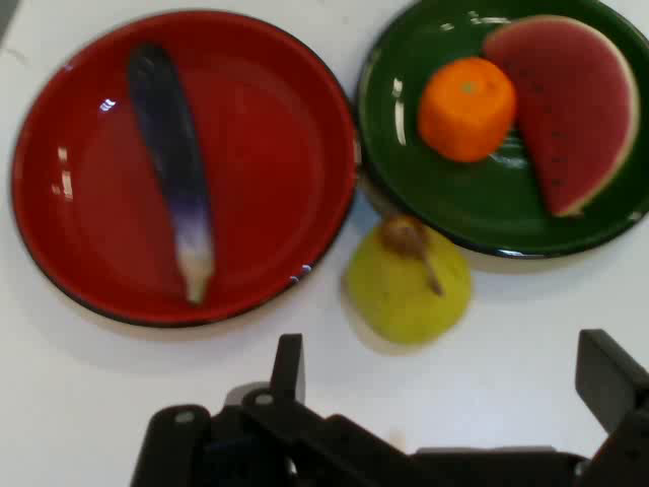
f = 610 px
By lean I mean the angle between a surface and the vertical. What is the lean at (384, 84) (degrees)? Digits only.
46
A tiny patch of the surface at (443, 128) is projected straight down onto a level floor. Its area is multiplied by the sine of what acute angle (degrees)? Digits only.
19
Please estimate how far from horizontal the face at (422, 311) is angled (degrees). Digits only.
57
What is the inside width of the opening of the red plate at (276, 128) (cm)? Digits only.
22.8
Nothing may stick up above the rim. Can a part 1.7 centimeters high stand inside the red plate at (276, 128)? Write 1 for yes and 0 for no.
1
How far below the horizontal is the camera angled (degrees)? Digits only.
70
